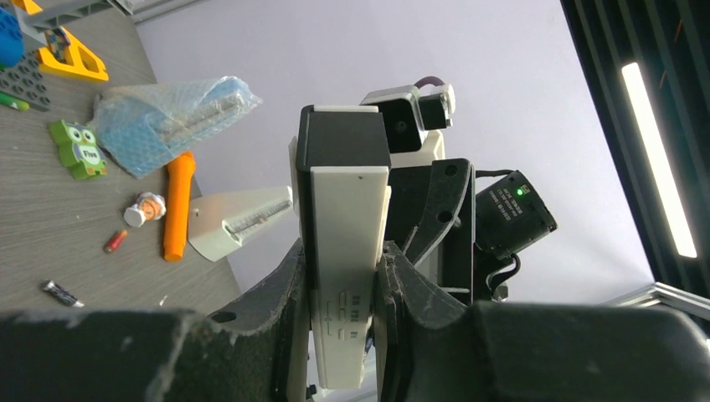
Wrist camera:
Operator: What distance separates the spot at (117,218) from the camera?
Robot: 0.483 m
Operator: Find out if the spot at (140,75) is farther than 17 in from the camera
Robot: yep
